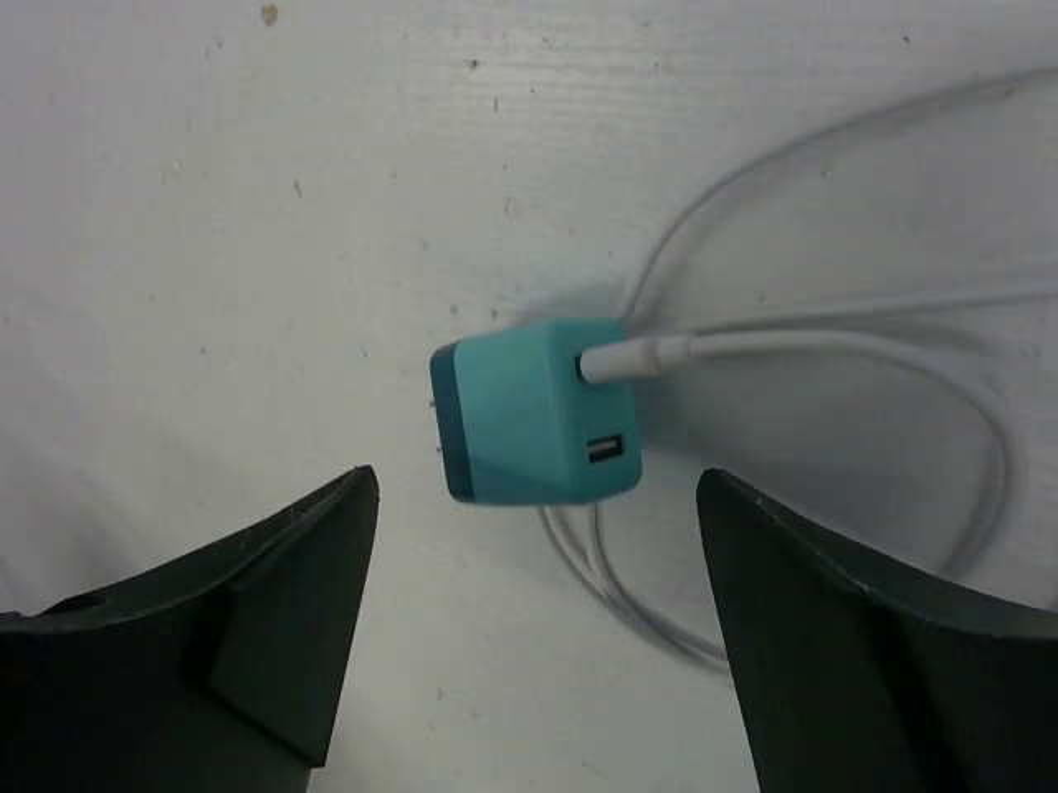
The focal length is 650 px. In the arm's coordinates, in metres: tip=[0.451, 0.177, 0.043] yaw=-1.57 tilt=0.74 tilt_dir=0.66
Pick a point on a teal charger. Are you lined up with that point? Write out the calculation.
Teal charger: pixel (538, 413)
Spot straight below the gripper: (536, 484)
Gap right in the picture ≈ 0.004 m
Gap up in the picture ≈ 0.020 m
Picture right, in the arm's axes = (cos(yaw), sin(yaw)) = (cos(-1.57), sin(-1.57)) = (0.001, -1.000)
Picture up, in the arm's axes = (-sin(yaw), cos(yaw)) = (1.000, 0.001)
Move = gap right * picture right + gap up * picture up = 0.004 * (0.001, -1.000) + 0.020 * (1.000, 0.001) = (0.020, -0.004) m
Goal = tip + move = (0.451, 0.177) + (0.020, -0.004) = (0.471, 0.173) m
Distance to move = sqrt(0.020^2 + (-0.004)^2) = 0.02040 m
Lined up (within 0.02 m)? 0.02040 >= 0.02, so no
